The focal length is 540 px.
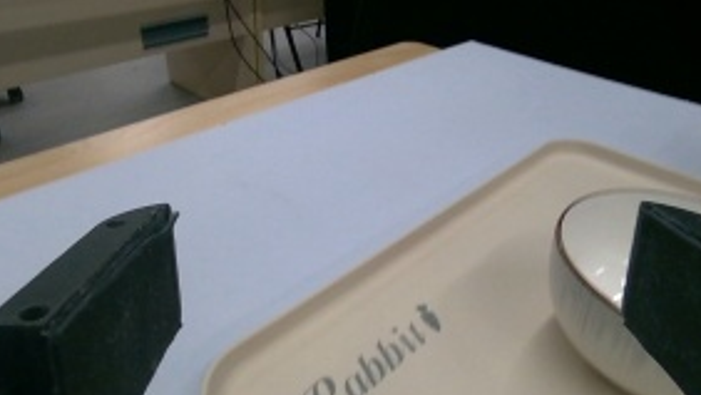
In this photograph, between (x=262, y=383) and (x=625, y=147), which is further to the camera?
(x=625, y=147)

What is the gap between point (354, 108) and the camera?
0.526 m

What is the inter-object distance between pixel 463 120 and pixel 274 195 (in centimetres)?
21.4

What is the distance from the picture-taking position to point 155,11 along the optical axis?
1.420 m

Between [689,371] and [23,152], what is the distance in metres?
1.852

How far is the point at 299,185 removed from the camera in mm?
401

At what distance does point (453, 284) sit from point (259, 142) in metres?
0.218

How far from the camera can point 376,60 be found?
0.703 meters

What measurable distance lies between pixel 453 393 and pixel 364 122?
298 mm

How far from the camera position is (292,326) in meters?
0.273

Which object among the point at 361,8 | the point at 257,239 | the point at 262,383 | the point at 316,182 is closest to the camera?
the point at 262,383

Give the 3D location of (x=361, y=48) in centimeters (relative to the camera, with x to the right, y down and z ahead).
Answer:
(3.0, -42.1, 152.6)

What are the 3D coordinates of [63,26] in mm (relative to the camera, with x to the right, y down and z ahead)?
(-682, -408, 1266)

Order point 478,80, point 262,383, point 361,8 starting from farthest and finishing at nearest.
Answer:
point 361,8
point 478,80
point 262,383

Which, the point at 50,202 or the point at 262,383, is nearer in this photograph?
the point at 262,383

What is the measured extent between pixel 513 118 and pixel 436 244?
0.768ft

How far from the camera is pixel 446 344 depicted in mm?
274

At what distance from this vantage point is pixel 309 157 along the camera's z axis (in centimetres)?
43.5

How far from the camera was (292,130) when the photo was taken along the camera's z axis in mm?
477

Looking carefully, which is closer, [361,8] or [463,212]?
[463,212]

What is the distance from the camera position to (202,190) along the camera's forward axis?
0.388 metres

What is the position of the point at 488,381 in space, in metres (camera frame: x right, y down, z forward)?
(0.065, 0.087, 0.255)

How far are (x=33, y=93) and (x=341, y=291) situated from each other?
2.108m
